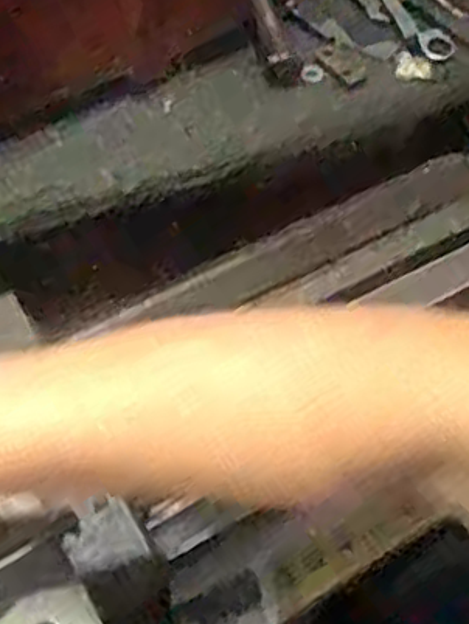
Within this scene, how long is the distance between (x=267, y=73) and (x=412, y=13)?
0.137 meters

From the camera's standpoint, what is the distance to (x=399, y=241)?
61.2cm

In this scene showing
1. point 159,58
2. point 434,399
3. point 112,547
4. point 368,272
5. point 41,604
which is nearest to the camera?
point 434,399

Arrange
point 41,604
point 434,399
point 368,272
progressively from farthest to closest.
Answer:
point 368,272
point 41,604
point 434,399

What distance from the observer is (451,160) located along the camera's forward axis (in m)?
0.610

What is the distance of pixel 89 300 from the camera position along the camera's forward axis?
0.600 meters

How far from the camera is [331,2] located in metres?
0.749

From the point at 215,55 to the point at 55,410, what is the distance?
0.447 meters

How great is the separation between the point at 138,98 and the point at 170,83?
26 mm

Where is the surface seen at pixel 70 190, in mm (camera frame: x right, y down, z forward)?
(-113, -85, 651)

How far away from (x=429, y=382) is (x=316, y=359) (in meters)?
0.037

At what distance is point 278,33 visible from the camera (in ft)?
2.312

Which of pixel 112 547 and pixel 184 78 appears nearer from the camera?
pixel 112 547

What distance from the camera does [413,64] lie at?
70.2 cm

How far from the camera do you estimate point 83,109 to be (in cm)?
67.9

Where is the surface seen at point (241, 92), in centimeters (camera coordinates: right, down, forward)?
(0.5, -16.6, 69.8)

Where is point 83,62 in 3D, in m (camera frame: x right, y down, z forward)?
(-0.112, -0.184, 0.689)

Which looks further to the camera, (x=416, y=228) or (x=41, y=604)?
(x=416, y=228)

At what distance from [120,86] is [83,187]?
0.087 m

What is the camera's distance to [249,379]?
0.308 metres

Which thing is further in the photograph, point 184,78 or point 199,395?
point 184,78

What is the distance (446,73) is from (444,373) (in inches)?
17.77

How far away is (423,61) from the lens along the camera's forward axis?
27.53 inches
